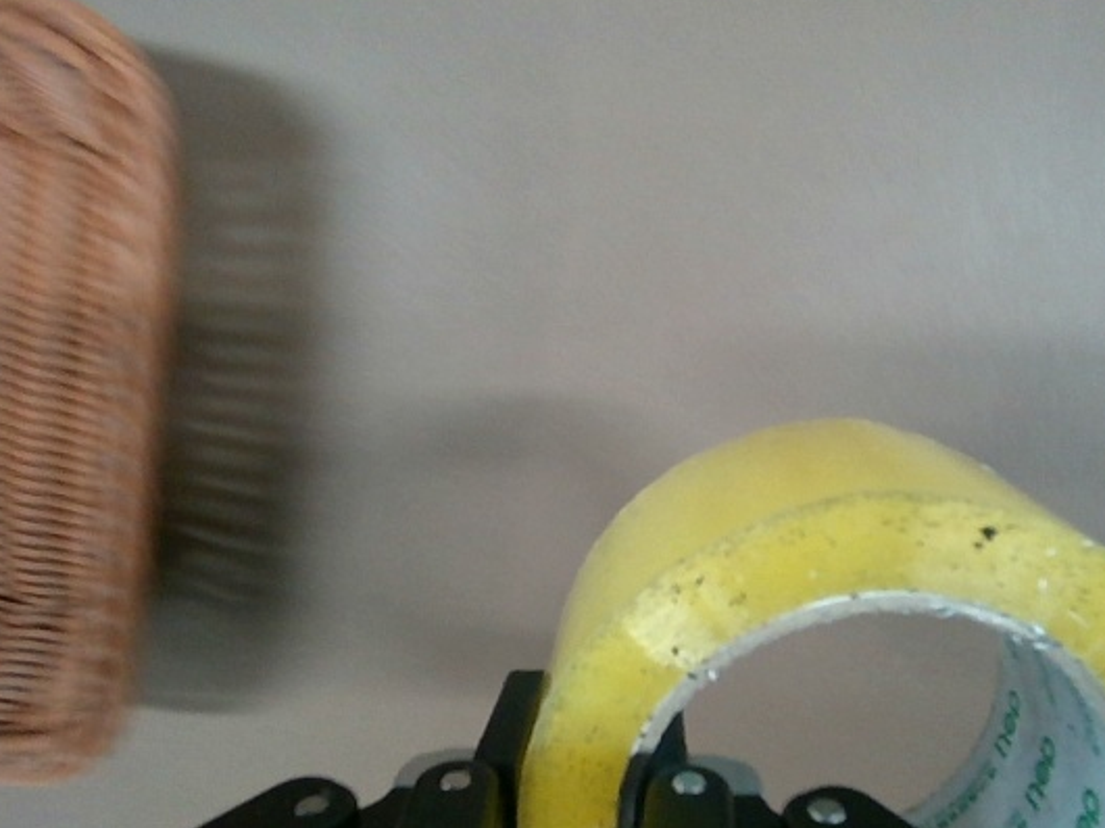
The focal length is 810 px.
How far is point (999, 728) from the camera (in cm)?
16.9
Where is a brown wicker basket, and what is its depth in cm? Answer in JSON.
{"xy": [74, 184], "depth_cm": 27.8}
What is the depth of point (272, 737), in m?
0.33
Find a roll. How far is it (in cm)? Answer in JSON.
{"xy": [1097, 799], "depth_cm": 13.0}
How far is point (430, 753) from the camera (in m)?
0.33
